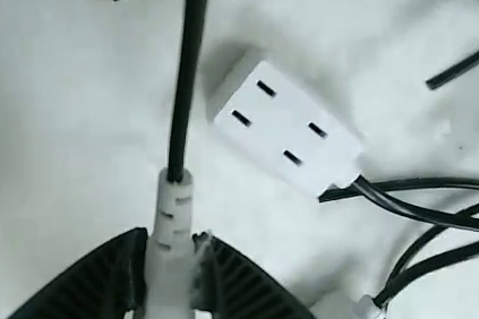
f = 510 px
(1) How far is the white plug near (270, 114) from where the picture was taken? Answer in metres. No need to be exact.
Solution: About 0.16 metres
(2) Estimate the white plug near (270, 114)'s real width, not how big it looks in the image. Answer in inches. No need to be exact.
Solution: About 1 inch
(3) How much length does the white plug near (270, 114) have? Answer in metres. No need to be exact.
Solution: About 0.05 metres
